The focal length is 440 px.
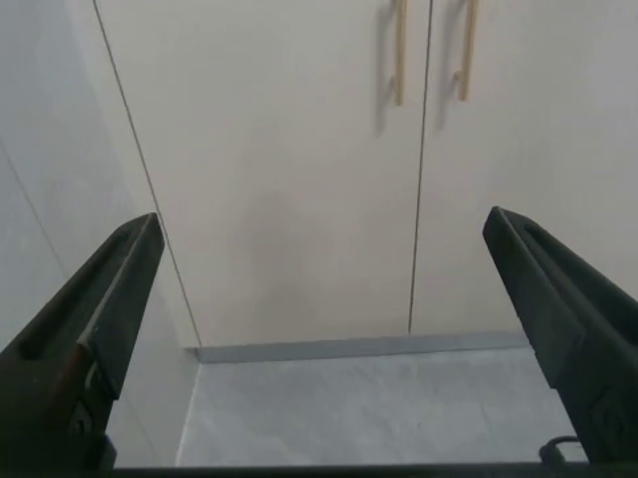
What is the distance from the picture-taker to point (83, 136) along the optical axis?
1.643 feet

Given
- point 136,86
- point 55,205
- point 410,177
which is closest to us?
point 55,205

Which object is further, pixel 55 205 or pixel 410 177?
pixel 410 177

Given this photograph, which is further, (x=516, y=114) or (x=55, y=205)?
(x=516, y=114)

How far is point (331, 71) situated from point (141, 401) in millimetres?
530

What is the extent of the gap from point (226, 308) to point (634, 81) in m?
0.648

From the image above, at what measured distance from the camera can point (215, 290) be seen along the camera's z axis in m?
0.704

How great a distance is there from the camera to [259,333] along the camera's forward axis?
76.7 centimetres

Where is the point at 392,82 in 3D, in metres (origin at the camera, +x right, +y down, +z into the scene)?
(0.089, -0.189, 0.533)

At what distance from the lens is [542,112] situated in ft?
1.851

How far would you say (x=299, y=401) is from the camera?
82.0 cm

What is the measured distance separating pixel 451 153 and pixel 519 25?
16.2 cm

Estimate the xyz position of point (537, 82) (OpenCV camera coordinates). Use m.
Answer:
(0.265, -0.190, 0.543)

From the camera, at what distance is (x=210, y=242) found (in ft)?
2.139

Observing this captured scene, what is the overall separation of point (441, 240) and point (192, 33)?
0.447m

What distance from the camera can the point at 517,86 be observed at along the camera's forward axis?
0.544m

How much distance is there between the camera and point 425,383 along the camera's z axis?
32.80 inches

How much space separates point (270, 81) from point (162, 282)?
0.368 meters

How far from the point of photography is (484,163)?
23.68 inches

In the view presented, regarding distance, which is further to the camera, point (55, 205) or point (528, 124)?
point (528, 124)

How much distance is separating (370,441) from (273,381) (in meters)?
0.210

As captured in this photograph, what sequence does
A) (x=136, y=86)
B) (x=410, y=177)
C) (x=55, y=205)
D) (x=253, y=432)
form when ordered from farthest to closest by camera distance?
(x=253, y=432) → (x=410, y=177) → (x=136, y=86) → (x=55, y=205)

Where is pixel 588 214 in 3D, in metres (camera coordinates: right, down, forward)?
(0.394, -0.036, 0.656)
